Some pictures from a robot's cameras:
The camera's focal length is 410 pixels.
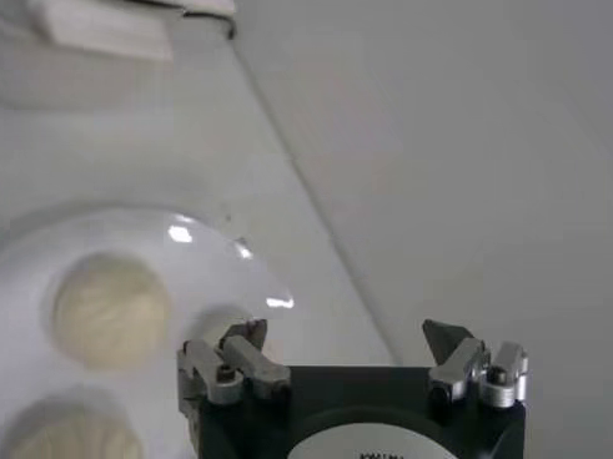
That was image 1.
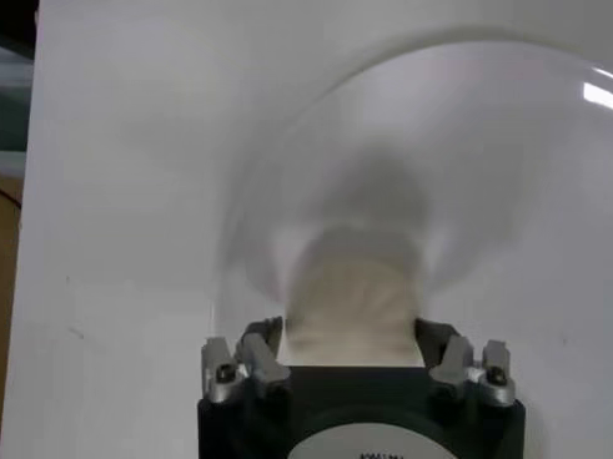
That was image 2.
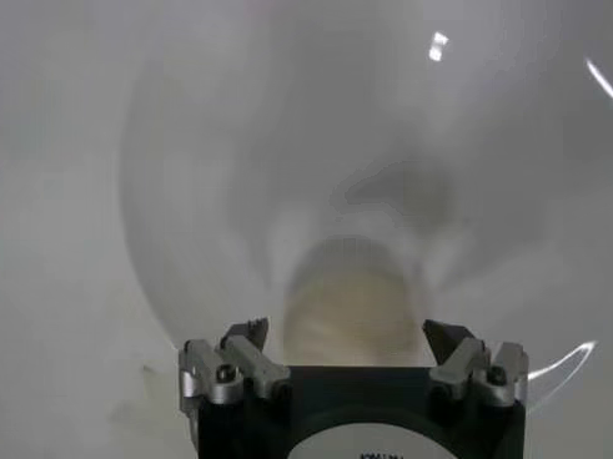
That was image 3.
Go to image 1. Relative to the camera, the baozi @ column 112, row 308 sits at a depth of 32 centimeters.
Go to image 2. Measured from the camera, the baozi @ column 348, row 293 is 26 centimeters away.
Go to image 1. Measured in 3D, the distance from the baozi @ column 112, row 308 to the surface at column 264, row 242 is 19 centimeters.
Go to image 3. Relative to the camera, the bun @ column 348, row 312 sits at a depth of 26 centimeters.
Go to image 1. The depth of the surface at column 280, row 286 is 46 centimeters.
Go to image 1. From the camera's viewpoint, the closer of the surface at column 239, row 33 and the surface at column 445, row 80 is the surface at column 445, row 80.
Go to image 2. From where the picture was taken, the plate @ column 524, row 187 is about 24 centimeters away.
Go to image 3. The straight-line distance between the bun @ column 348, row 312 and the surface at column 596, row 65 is 21 centimeters.
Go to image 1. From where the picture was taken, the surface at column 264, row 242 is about 47 centimeters away.
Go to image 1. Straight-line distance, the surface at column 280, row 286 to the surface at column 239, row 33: 39 centimeters.
